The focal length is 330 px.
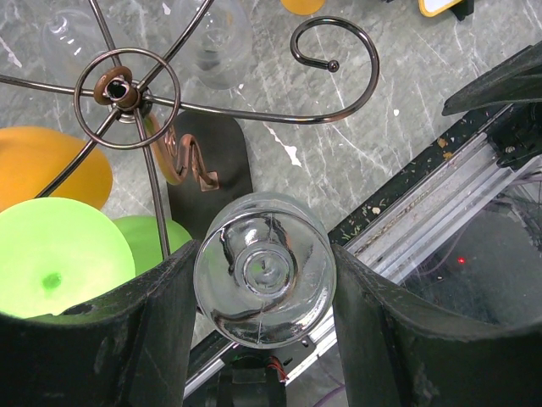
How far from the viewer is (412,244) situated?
0.503 m

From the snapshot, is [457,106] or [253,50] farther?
[253,50]

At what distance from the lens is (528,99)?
181 millimetres

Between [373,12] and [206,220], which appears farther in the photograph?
[373,12]

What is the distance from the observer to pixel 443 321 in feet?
0.232

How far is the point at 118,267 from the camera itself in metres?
0.148

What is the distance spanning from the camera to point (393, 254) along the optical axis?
0.501 meters

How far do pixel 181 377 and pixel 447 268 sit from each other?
49.6cm

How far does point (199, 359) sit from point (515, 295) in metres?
0.499

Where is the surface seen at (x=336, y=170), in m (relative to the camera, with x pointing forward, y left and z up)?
(0.504, -0.101, 0.054)

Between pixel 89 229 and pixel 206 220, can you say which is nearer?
pixel 89 229

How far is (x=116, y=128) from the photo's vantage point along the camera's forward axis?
48.7cm

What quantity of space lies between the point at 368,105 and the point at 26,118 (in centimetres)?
51.1

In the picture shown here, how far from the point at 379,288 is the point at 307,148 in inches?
16.58

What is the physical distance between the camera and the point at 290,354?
47.4cm

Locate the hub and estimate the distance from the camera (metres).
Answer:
(127, 87), 0.166 metres

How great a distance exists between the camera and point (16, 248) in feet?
0.478

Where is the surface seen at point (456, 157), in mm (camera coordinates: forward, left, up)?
(518, -293, 76)

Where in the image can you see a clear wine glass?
[264, 280]
